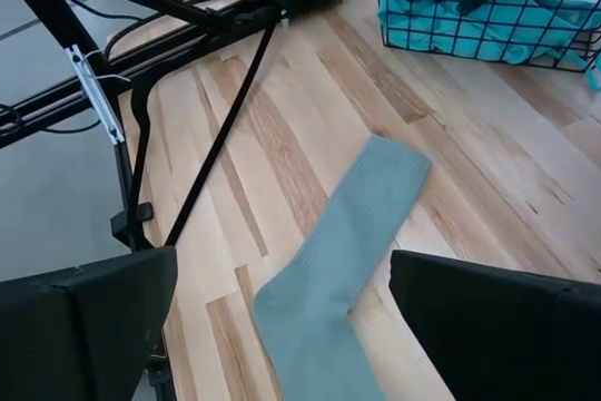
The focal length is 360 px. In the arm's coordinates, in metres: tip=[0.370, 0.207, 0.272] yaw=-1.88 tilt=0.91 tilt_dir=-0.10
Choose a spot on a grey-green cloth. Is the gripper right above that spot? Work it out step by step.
Grey-green cloth: pixel (305, 301)
Going straight down, the gripper lands at: (339, 364)
Gap right in the picture ≈ -0.028 m
Gap up in the picture ≈ 0.062 m
Picture right, in the arm's axes = (cos(yaw), sin(yaw)) = (cos(-1.88), sin(-1.88)) = (-0.304, -0.953)
Picture up, in the arm's axes = (-sin(yaw), cos(yaw)) = (0.953, -0.304)
Move = gap right × picture right + gap up × picture up = -0.028 × (-0.304, -0.953) + 0.062 × (0.953, -0.304) = (0.068, 0.008) m
Target = tip + move = (0.370, 0.207) + (0.068, 0.008) = (0.438, 0.215) m
Distance to move = √(0.068² + 0.008²) = 0.068 m
Lined up (within 0.02 m)? 0.068 ≥ 0.02, so no
